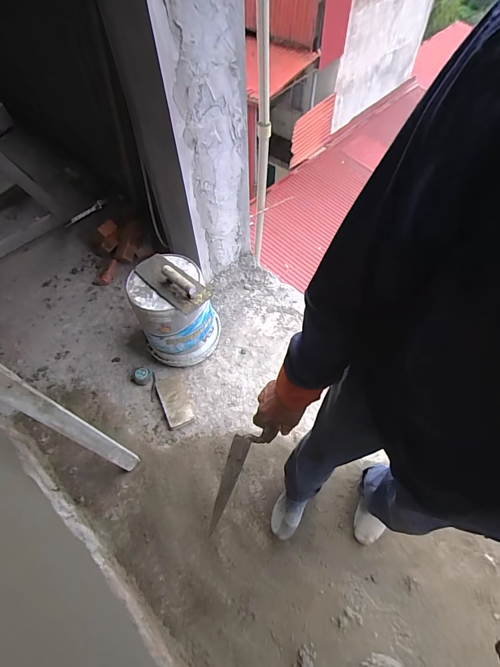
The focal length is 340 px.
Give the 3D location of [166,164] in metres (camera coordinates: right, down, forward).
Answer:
(-0.323, -0.652, 1.327)

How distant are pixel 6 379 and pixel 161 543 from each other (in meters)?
0.70

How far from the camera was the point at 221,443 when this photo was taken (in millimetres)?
1233

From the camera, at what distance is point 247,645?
91.6 cm

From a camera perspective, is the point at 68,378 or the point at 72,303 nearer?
the point at 68,378

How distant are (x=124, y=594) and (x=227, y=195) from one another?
1.36 meters

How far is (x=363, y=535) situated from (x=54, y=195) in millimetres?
2128

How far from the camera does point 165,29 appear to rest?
34.02 inches

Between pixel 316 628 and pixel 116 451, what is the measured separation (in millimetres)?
784

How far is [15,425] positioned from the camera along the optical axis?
1.19 m

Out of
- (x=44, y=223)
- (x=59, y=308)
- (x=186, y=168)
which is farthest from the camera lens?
(x=44, y=223)

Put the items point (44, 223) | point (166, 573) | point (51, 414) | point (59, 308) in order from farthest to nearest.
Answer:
point (44, 223)
point (59, 308)
point (166, 573)
point (51, 414)

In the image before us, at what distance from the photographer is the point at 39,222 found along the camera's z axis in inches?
77.12

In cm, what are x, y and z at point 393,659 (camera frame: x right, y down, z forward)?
(39.4, 89.2, 89.8)

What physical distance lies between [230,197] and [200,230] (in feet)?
0.60

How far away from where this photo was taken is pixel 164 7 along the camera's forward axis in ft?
2.75

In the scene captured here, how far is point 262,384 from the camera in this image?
1347 millimetres

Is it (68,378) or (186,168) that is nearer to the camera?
(186,168)

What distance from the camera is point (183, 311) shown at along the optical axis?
1112 mm

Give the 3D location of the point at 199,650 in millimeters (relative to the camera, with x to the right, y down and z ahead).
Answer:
(-138, 874, 916)

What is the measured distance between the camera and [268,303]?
157.9 centimetres

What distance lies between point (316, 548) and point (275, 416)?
2.371 feet
